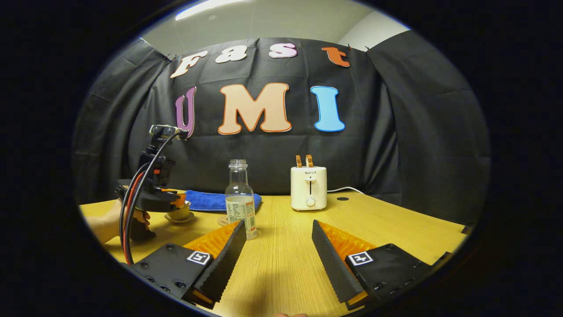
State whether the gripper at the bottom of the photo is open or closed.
The gripper is open, with a wide gap between its two fingers.

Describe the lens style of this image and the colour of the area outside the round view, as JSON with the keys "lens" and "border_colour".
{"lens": "fisheye", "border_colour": "black"}

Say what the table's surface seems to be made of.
The table's surface seems to be made of light wood or a wood-look laminate.

Is the bottle near (240, 202) more than 50 cm from where the picture was taken? Answer yes or no.
No

For this image, determine the depth of the toaster near (308, 188). Answer in centimeters.
42.8 cm

